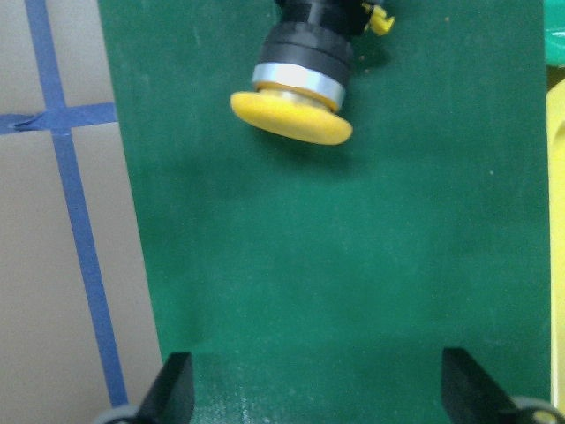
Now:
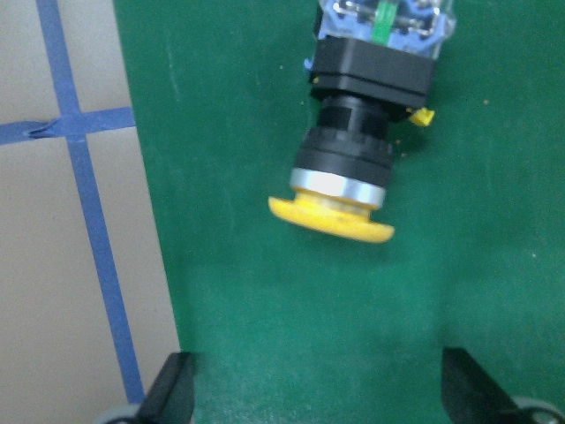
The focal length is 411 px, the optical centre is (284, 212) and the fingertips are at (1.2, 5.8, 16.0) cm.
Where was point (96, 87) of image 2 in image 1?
[82, 82]
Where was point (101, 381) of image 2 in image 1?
[87, 387]
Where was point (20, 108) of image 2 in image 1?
[6, 101]
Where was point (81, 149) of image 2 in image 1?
[66, 143]
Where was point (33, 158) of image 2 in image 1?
[17, 151]
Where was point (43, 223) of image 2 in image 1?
[27, 216]
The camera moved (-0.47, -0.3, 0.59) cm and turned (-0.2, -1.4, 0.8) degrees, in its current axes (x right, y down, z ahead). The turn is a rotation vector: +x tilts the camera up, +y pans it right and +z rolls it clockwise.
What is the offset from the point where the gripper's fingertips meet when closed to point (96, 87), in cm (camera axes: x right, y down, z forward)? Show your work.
Same point in image 1: (82, 82)
Lens distortion: small
Corrected for the turn = (82, 82) rotated by (0.2, 1.4, -0.8) degrees = (92, 85)
Shift in x = 92 - 96 = -4 px, too small to triangulate
Depth ≈ 20.3 cm
Right of the camera = (x - centre x) * depth / focal length = (96 - 284) * 20.3 / 411 = -9.3 cm
Down from the camera = (y - centre y) * depth / focal length = (87 - 212) * 20.3 / 411 = -6.2 cm
Offset = (right, down, depth) - fingertips = (-9.3, -6.2, 20.3) - (1.2, 5.8, 16.0) = (-10.5, -12.0, 4.3) cm
Would the fingertips close on that exact spot? no
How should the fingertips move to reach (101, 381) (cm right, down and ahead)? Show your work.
Same point in image 1: (87, 387)
Lens distortion: small
Corrected for the turn = (87, 387) rotated by (0.2, 1.4, -0.8) degrees = (102, 386)
Shift in y = 386 - 381 = 5 px, too small to triangulate
Depth ≈ 22.6 cm
Right of the camera = (x - centre x) * depth / focal length = (101 - 284) * 22.6 / 411 = -10.1 cm
Down from the camera = (y - centre y) * depth / focal length = (381 - 212) * 22.6 / 411 = 9.3 cm
Offset = (right, down, depth) - fingertips = (-10.1, 9.3, 22.6) - (1.2, 5.8, 16.0) = (-11.3, 3.5, 6.6) cm
Would the fingertips close on that exact spot? no
